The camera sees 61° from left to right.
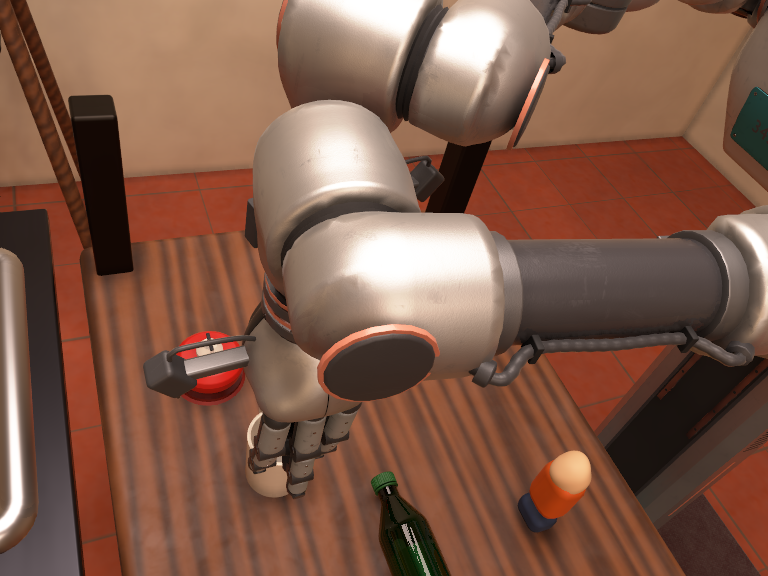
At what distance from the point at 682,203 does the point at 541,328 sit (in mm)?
3027

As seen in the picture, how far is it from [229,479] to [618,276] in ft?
2.228

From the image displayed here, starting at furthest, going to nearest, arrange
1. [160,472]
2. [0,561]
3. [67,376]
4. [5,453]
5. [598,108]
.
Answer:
1. [598,108]
2. [67,376]
3. [160,472]
4. [0,561]
5. [5,453]

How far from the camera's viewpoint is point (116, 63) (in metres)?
2.043

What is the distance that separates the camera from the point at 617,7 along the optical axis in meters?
0.580

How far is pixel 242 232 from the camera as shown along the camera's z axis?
115.5 cm

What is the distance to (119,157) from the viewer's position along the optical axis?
0.884 meters

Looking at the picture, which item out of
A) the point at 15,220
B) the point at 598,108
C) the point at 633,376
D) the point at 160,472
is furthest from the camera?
the point at 598,108

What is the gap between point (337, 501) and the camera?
85.7 centimetres

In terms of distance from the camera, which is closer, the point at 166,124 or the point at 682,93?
the point at 166,124

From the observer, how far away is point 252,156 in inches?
98.53

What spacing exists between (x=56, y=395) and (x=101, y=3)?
1488 millimetres

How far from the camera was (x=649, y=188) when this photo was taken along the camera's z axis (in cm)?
302.5

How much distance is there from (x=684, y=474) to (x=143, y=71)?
190.1cm

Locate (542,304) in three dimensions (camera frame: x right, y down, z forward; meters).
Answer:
(0.069, 0.007, 0.284)

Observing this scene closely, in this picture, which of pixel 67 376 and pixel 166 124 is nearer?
pixel 67 376

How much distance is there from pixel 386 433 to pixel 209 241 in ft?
1.500

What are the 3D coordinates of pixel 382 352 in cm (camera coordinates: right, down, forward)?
(-0.1, 2.5, 24.9)

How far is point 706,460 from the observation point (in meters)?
1.171

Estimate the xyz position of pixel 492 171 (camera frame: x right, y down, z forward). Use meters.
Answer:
(0.474, -0.509, 2.860)

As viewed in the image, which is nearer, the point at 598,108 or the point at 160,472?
the point at 160,472

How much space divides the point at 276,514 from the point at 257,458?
0.426 metres

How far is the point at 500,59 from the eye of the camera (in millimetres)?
325
